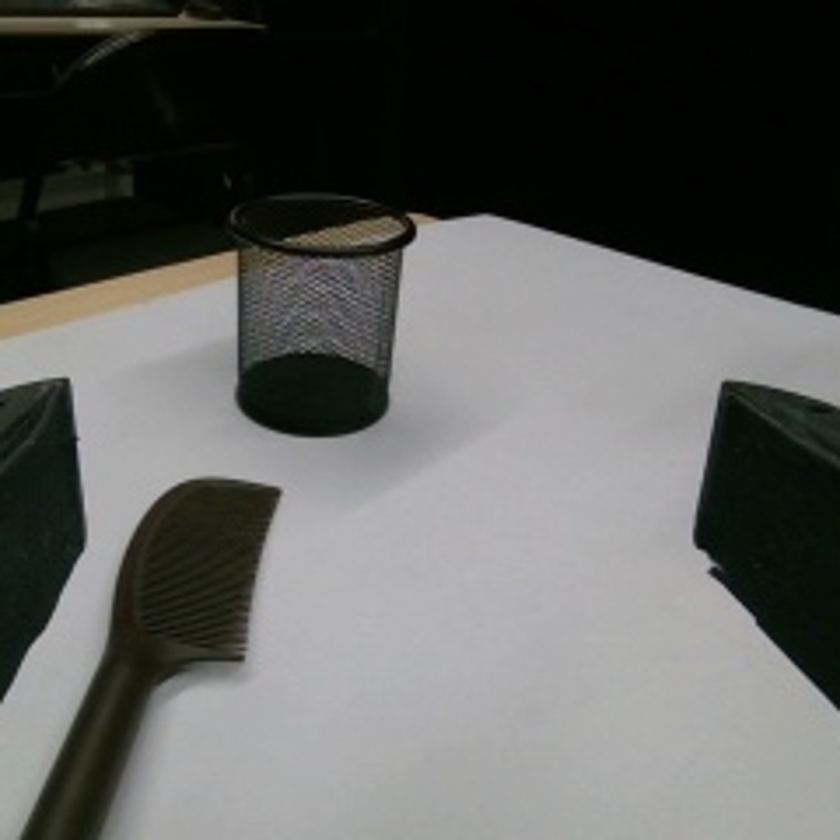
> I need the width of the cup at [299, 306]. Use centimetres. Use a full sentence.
The real width of the cup at [299, 306] is roughly 7.5cm.
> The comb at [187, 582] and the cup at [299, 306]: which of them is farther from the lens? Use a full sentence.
Of the comb at [187, 582] and the cup at [299, 306], the one farther from the camera is the cup.
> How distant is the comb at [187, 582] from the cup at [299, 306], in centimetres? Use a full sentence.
Measured in 3D, the distance from the cup at [299, 306] to the comb at [187, 582] is 13.8cm.
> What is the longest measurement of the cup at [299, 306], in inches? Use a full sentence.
Taking its longest dimension, the cup at [299, 306] measures about 5.1in.
